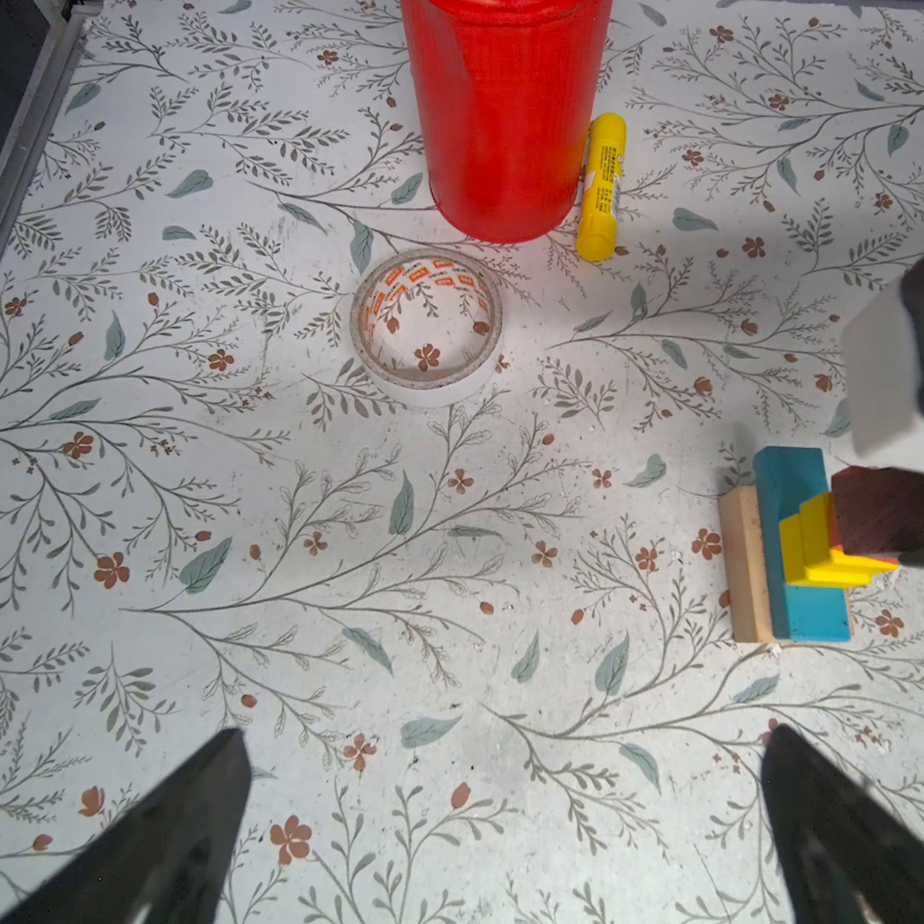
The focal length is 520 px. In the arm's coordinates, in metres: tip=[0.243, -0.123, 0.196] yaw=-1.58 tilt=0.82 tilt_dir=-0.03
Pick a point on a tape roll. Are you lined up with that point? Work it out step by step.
Tape roll: pixel (429, 306)
Spot straight below the gripper: (491, 700)
Gap right in the picture ≈ -0.040 m
Gap up in the picture ≈ 0.223 m
Picture right, in the arm's axes = (cos(yaw), sin(yaw)) = (cos(-1.58), sin(-1.58)) = (-0.009, -1.000)
Picture up, in the arm's axes = (-sin(yaw), cos(yaw)) = (1.000, -0.009)
Move = gap right · picture right + gap up · picture up = -0.040 · (-0.009, -1.000) + 0.223 · (1.000, -0.009) = (0.223, 0.038) m
Goal = tip + move = (0.243, -0.123) + (0.223, 0.038) = (0.466, -0.085) m
Distance to move = √(0.223² + 0.038²) = 0.226 m
Lined up (within 0.02 m)? 0.226 ≥ 0.02, so no
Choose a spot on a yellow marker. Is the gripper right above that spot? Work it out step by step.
Yellow marker: pixel (608, 129)
Spot straight below the gripper: (491, 700)
Gap right in the picture ≈ 0.080 m
Gap up in the picture ≈ 0.336 m
Picture right, in the arm's axes = (cos(yaw), sin(yaw)) = (cos(-1.58), sin(-1.58)) = (-0.009, -1.000)
Picture up, in the arm's axes = (-sin(yaw), cos(yaw)) = (1.000, -0.009)
Move = gap right · picture right + gap up · picture up = 0.080 · (-0.009, -1.000) + 0.336 · (1.000, -0.009) = (0.335, -0.083) m
Goal = tip + move = (0.243, -0.123) + (0.335, -0.083) = (0.578, -0.206) m
Distance to move = √(0.335² + (-0.083)²) = 0.345 m
Lined up (within 0.02 m)? 0.345 ≥ 0.02, so no
